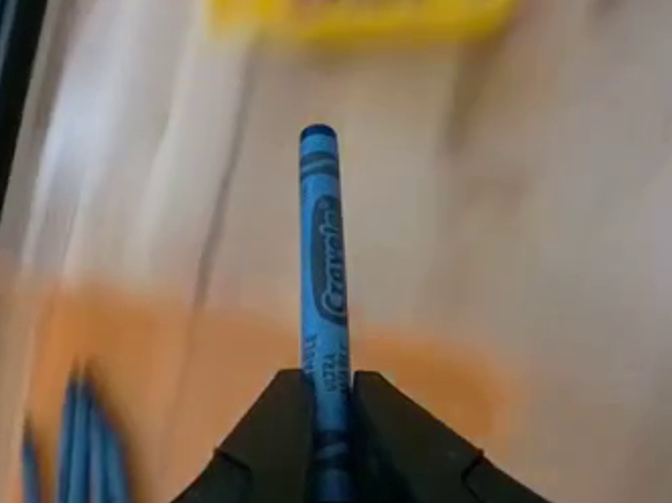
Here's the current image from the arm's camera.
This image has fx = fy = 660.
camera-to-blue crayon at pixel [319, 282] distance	105 mm
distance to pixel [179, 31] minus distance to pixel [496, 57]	54 mm
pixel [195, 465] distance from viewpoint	289 mm
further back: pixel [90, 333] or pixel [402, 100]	Pixel [90, 333]
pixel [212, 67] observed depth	309 mm
